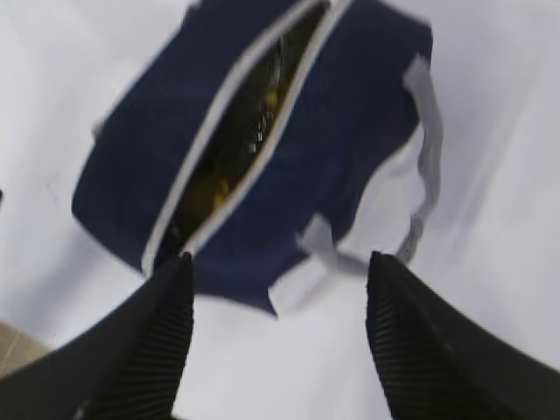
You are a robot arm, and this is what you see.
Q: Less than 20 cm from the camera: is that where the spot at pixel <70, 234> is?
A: No.
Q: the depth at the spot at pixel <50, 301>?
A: 44.2 cm.
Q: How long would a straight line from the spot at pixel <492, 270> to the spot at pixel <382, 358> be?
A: 35.4 cm.
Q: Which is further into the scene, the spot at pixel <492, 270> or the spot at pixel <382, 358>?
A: The spot at pixel <492, 270>.
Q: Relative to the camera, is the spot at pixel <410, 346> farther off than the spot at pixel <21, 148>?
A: No.
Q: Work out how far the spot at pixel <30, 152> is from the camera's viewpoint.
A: 47.2 cm.
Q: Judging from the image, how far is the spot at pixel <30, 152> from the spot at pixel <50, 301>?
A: 16.2 cm.
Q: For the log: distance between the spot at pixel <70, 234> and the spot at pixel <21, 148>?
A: 11.5 cm.
